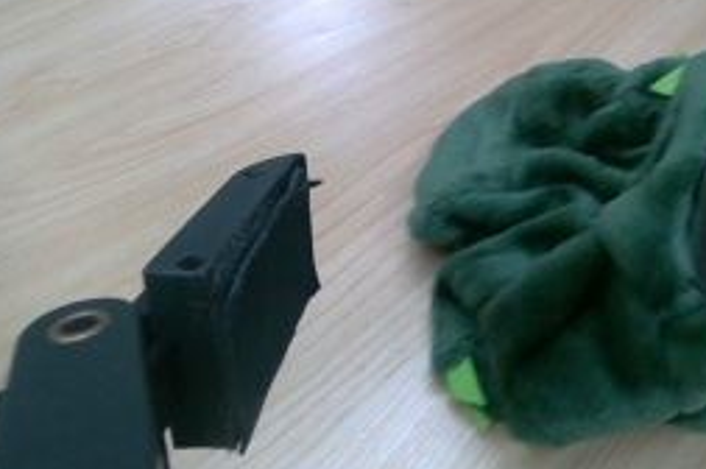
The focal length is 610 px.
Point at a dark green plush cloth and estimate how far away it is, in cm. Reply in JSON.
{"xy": [556, 185], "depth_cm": 21.9}
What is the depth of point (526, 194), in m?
0.223
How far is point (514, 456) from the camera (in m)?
0.202
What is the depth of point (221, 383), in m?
0.071
